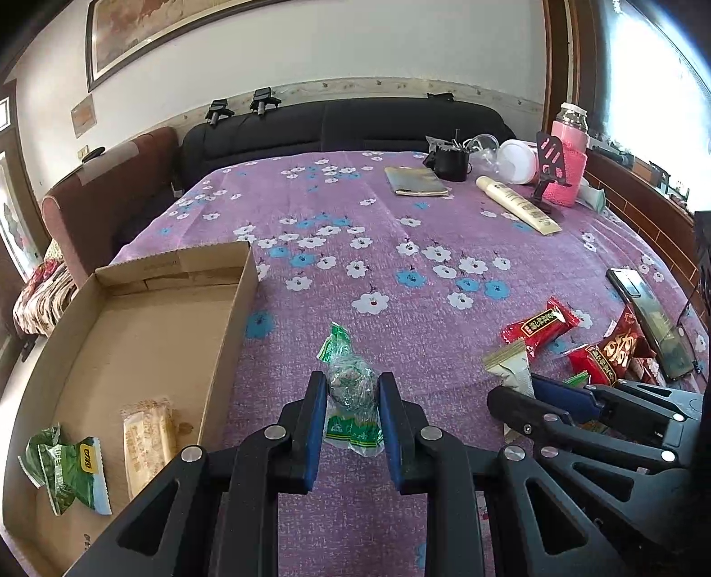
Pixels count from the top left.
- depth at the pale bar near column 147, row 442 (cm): 10.6
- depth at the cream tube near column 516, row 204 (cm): 31.6
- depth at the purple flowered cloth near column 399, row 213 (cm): 31.6
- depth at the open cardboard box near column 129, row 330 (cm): 18.4
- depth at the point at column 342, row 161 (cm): 48.9
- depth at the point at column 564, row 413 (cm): 8.8
